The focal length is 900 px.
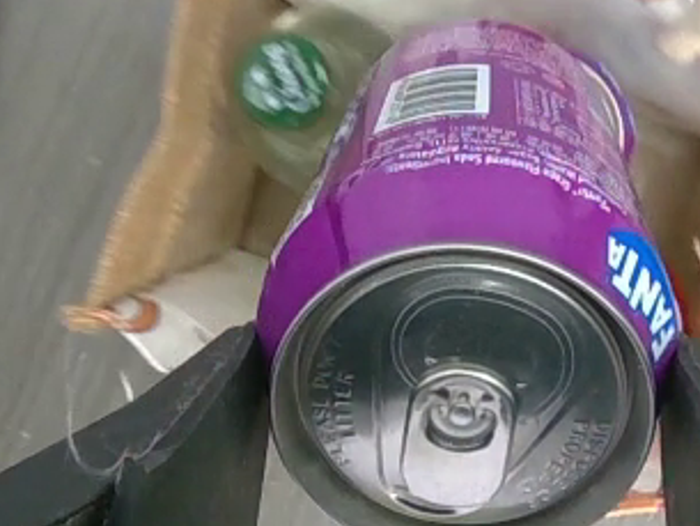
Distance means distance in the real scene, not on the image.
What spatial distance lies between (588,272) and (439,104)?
0.041 meters

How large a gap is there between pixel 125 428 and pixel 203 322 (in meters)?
0.205

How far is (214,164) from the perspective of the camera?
0.997 feet

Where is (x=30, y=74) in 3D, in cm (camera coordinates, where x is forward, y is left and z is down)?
(44.0, 14.7, -8.8)

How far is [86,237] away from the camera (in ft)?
1.453

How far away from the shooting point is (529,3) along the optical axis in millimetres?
309

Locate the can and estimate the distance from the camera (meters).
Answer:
(460, 292), 0.117 meters

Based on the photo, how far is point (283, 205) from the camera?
0.413 metres

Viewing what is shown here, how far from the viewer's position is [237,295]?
347 mm

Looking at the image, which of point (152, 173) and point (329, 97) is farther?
point (152, 173)

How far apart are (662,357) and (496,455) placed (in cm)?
2.7

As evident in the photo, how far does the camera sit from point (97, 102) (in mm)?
436

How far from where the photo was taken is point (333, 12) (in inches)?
11.59

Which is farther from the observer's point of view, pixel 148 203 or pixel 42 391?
pixel 42 391

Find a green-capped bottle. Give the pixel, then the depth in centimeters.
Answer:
[285, 79], 24.7 centimeters

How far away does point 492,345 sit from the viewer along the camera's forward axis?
12.0 centimetres

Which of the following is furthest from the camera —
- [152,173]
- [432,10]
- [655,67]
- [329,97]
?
[432,10]

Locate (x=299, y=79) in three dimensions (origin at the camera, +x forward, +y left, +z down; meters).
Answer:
(0.246, 0.013, -0.050)

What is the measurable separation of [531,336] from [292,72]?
14.7 centimetres
